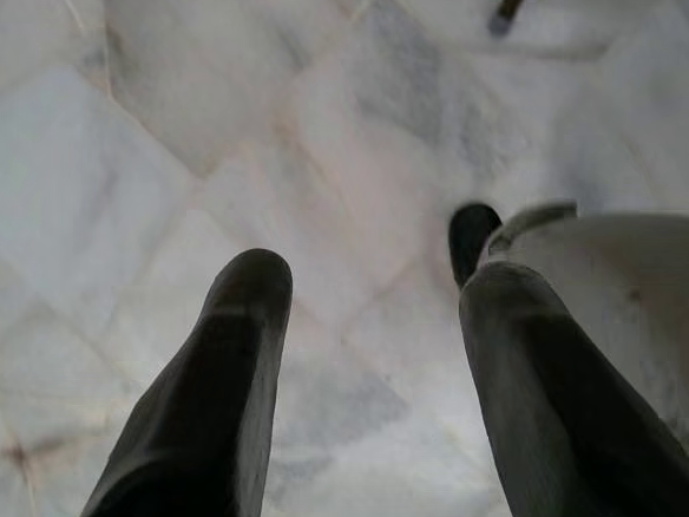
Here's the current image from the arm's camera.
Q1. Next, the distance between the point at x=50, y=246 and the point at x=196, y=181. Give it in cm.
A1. about 23.5 cm

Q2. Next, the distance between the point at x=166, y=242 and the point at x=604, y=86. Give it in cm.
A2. about 59.1 cm

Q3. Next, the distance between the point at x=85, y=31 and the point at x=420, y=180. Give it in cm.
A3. about 48.2 cm

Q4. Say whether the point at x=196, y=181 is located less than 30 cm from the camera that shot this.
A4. no

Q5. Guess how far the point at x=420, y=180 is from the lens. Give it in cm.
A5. about 61.0 cm

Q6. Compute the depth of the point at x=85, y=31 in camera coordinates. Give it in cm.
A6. about 62.9 cm

